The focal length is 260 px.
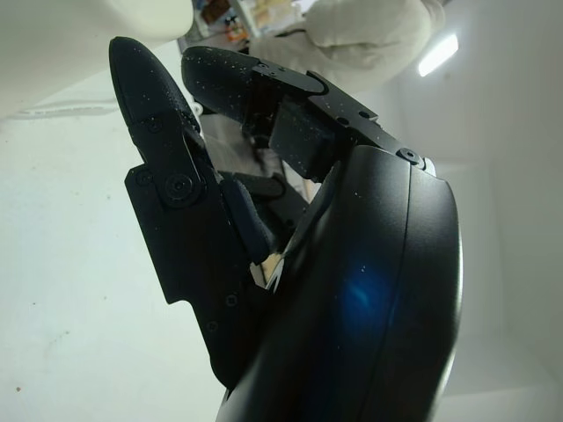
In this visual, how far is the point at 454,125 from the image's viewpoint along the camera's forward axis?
2327mm

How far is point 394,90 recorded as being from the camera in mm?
2646

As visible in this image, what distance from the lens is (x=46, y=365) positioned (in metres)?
0.210

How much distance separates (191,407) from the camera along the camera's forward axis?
0.361 m

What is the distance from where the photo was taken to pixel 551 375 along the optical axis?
214.1cm

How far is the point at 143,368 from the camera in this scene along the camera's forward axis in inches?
11.79

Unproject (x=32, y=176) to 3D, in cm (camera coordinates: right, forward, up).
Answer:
(-20.9, 22.8, 2.6)

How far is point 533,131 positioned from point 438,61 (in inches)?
37.48

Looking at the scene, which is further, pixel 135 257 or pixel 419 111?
pixel 419 111

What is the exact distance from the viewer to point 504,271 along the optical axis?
7.629ft

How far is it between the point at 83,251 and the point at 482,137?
2819mm

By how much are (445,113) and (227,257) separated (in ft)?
9.504

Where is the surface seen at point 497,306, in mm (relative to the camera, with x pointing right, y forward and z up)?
(2072, 2394, -921)

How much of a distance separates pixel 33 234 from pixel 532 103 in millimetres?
2814

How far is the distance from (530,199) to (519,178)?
0.579ft

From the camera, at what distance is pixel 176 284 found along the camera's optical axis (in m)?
0.072

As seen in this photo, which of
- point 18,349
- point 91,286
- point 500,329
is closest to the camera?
point 18,349

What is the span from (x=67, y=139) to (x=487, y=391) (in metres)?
3.415

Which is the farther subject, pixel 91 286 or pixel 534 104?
pixel 534 104

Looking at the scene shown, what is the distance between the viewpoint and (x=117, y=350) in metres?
0.273

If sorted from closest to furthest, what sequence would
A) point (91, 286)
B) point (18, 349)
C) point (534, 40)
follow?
1. point (18, 349)
2. point (91, 286)
3. point (534, 40)

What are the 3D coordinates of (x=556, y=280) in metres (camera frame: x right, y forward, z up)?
(2.245, 2.010, -0.582)

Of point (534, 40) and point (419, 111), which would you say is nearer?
point (534, 40)
